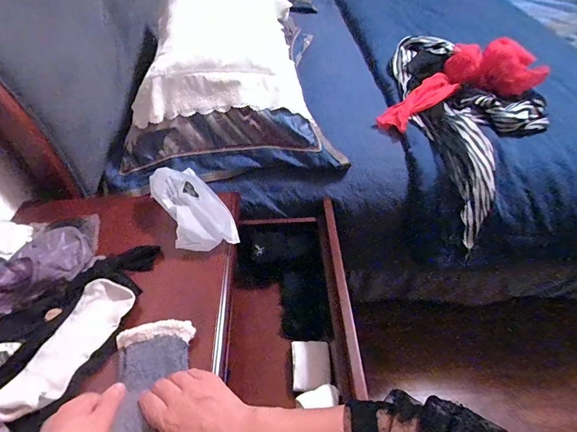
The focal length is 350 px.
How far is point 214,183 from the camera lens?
0.756 metres

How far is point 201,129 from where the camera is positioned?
29.28 inches

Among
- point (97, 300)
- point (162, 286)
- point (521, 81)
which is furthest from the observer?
point (521, 81)

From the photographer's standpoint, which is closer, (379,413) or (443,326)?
(379,413)

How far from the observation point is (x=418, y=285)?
0.889 metres

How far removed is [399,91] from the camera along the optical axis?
2.917 feet

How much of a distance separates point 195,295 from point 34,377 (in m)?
0.230

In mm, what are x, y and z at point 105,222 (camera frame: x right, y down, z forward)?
(-356, 12, 677)

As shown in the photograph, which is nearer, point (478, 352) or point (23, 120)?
point (23, 120)

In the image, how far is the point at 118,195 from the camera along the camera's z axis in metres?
0.763

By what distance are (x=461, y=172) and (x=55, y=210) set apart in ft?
2.776

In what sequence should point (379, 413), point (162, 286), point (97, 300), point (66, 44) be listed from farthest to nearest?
point (66, 44), point (162, 286), point (97, 300), point (379, 413)

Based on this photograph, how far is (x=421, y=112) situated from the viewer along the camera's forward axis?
2.650ft

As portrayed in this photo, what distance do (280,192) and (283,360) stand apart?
1.110ft

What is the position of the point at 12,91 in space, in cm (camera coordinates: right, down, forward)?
(-47.6, -21.5, 59.9)

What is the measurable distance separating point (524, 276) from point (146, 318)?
0.785 meters

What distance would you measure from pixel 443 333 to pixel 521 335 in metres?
0.177

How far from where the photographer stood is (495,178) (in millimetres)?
732

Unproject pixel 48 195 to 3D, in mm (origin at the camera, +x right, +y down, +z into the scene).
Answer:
(-496, -42, 718)

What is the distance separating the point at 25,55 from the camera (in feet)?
2.021

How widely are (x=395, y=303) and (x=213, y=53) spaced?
759 mm

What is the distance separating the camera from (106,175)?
0.778 meters

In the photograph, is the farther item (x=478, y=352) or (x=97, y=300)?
(x=478, y=352)
